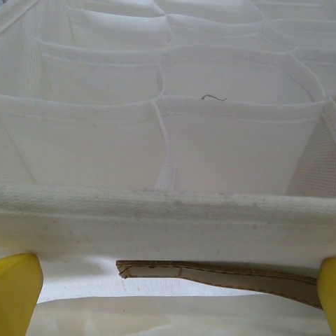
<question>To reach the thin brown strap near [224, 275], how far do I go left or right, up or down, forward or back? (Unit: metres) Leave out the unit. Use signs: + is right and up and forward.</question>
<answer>(0.016, -0.003, 0.001)</answer>
